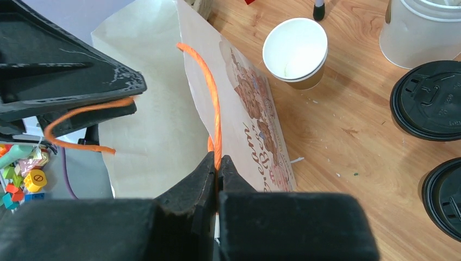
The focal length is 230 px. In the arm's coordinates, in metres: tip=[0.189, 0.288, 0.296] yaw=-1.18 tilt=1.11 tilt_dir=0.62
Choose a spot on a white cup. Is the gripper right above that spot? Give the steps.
White cup: at (295, 47)
Going straight down, the gripper lands at: (258, 161)
Error right in the image ≈ 0.025 m
Error up in the image ≈ 0.166 m
Image right, in the arm's axes = (cos(yaw), sin(yaw)) = (cos(-1.18), sin(-1.18)) = (0.381, -0.925)
Image up, in the arm's axes = (-sin(yaw), cos(yaw)) = (0.925, 0.381)
Move = error right × image right + error up × image up = 0.025 × (0.381, -0.925) + 0.166 × (0.925, 0.381) = (0.163, 0.040) m
Target = tip + move = (0.189, 0.288) + (0.163, 0.040) = (0.352, 0.328) m
Length of the move = √(0.163² + 0.040²) = 0.168 m
Lined up (within 0.02 m)? 0.168 ≥ 0.02, so no
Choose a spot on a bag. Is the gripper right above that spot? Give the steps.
Bag: at (157, 137)
Going straight down, the gripper lands at: (258, 161)
Error right in the image ≈ -0.127 m
Error up in the image ≈ 0.033 m
Image right, in the arm's axes = (cos(yaw), sin(yaw)) = (cos(-1.18), sin(-1.18)) = (0.381, -0.925)
Image up, in the arm's axes = (-sin(yaw), cos(yaw)) = (0.925, 0.381)
Move = error right × image right + error up × image up = -0.127 × (0.381, -0.925) + 0.033 × (0.925, 0.381) = (-0.018, 0.130) m
Target = tip + move = (0.189, 0.288) + (-0.018, 0.130) = (0.171, 0.418) m
Length of the move = √((-0.018)² + 0.130²) = 0.131 m
Lined up (within 0.02 m)? 0.131 ≥ 0.02, so no
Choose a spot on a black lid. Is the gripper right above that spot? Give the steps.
Black lid: at (426, 92)
Going straight down, the gripper lands at: (258, 161)
Error right in the image ≈ 0.162 m
Error up in the image ≈ 0.076 m
Image right, in the arm's axes = (cos(yaw), sin(yaw)) = (cos(-1.18), sin(-1.18)) = (0.381, -0.925)
Image up, in the arm's axes = (-sin(yaw), cos(yaw)) = (0.925, 0.381)
Move = error right × image right + error up × image up = 0.162 × (0.381, -0.925) + 0.076 × (0.925, 0.381) = (0.132, -0.121) m
Target = tip + move = (0.189, 0.288) + (0.132, -0.121) = (0.321, 0.167) m
Length of the move = √(0.132² + (-0.121)²) = 0.179 m
Lined up (within 0.02 m)? 0.179 ≥ 0.02, so no
